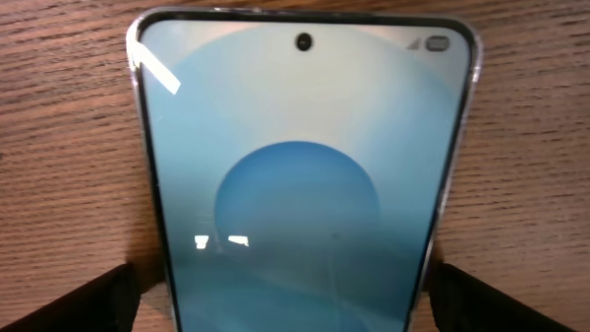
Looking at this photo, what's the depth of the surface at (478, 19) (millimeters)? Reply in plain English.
In this image, the depth of the surface at (478, 19) is roughly 72 millimetres.
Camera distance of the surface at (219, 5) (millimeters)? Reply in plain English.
From the look of it, the surface at (219, 5) is 69 millimetres from the camera.
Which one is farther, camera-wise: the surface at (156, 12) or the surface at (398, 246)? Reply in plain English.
Comparing the surface at (156, 12) with the surface at (398, 246), the object at greater depth is the surface at (398, 246).
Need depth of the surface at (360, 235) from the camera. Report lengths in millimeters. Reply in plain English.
From where the picture was taken, the surface at (360, 235) is about 85 millimetres away.
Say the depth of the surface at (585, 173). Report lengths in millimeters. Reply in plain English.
The camera sees the surface at (585, 173) at a depth of 88 millimetres.
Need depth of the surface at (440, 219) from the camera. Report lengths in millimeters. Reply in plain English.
The surface at (440, 219) sits 91 millimetres from the camera.
